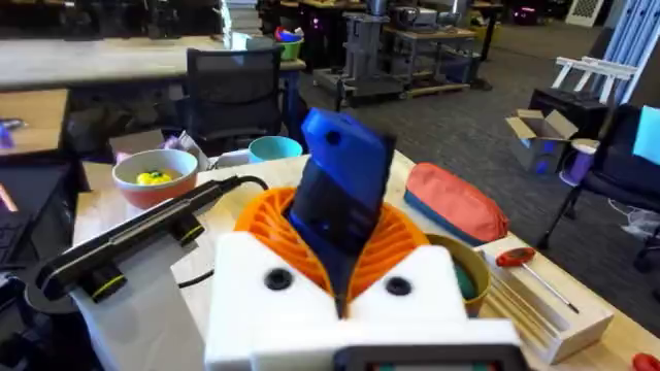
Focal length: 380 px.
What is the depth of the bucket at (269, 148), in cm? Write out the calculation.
True size ≈ 14.6 cm
Edge pixels: (249, 151), (298, 143)
Size in pixels = √((298 - 249)² + (151 - 143)²) = 50 px
Depth = focal length · true size / size in pixels = 380 · 14.6 / 50 = 111.0 cm
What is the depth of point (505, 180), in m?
2.88
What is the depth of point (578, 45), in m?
6.30
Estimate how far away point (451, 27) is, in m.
4.40
